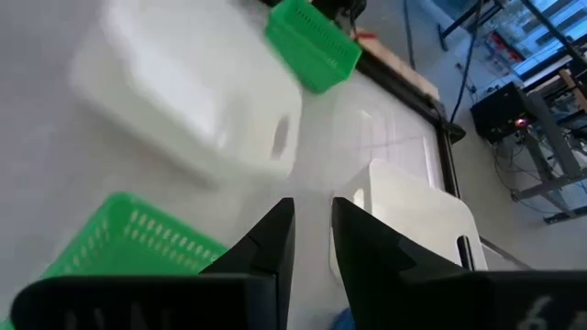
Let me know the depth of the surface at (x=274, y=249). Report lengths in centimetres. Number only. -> 7
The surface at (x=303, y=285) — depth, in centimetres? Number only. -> 32
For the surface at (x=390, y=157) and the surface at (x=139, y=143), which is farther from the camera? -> surface at (x=390, y=157)
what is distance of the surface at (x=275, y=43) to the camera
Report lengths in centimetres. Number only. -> 45
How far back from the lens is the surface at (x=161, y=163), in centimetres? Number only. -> 30
